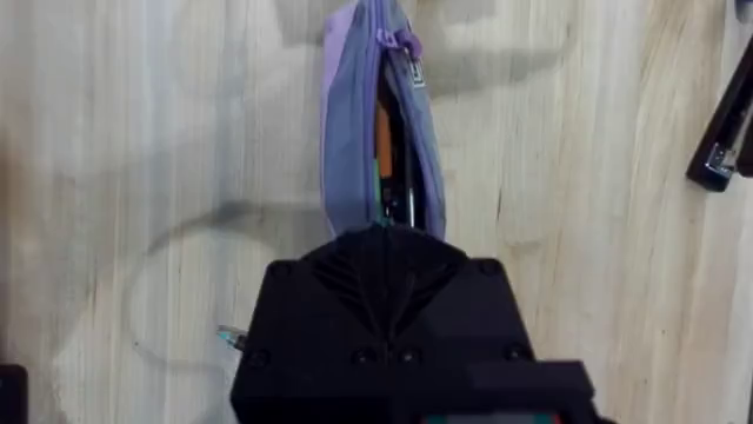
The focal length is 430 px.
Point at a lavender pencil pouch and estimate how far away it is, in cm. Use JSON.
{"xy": [382, 186], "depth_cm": 28.8}
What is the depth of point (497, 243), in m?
0.399
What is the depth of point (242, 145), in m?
0.349
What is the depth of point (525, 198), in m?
0.402
